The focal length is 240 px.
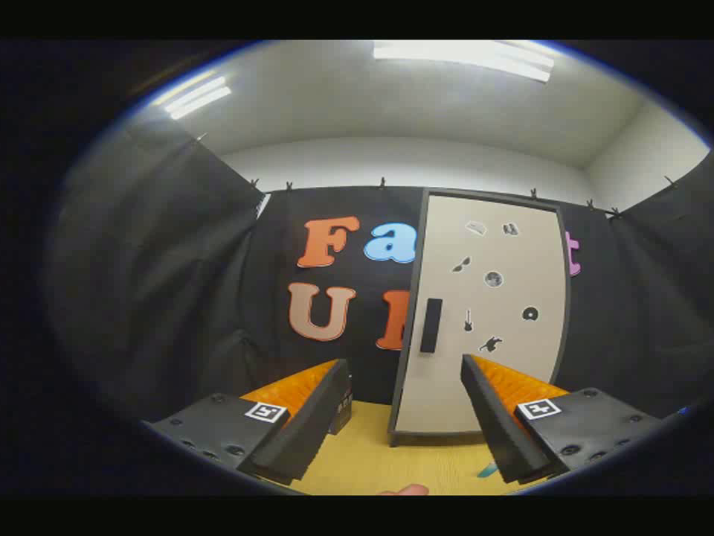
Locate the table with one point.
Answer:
[399, 461]

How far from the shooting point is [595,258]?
80.2 cm

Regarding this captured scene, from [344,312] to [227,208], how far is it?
0.856m

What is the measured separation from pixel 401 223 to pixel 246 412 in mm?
1171

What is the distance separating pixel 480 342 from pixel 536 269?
0.821ft

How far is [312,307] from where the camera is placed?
3.661 feet

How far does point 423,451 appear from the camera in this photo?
1.482 feet

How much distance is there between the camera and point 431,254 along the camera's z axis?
1.807ft

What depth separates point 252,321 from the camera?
1.135m

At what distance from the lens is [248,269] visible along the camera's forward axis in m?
1.217

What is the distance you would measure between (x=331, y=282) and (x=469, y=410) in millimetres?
849

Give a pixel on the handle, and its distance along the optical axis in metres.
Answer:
(431,325), 0.495 metres

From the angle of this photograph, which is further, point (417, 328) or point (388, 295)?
point (388, 295)

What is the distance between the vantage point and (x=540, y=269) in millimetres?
472

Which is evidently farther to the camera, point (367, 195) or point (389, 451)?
point (367, 195)

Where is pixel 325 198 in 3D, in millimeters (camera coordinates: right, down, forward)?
(-188, -442, 1312)

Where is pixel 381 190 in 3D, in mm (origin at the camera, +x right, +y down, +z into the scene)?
(123, -492, 1280)

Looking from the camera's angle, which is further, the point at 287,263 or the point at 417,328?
the point at 287,263

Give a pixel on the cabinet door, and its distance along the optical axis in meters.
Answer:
(489, 313), 0.479 meters

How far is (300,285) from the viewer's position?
116.0cm
